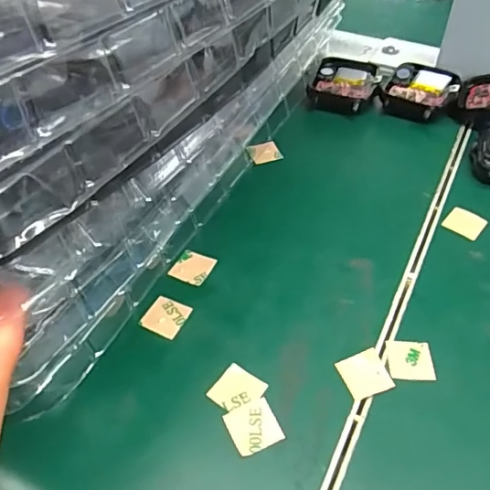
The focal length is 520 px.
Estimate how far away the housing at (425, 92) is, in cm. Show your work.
Opposite edges: (380, 92), (458, 92)
Real span ≈ 4.5 cm
Apparent span = 458 - 380 = 78 px
Distance = focal length * real span / apparent span = 520 * 4.5 / 78 = 30.0 cm
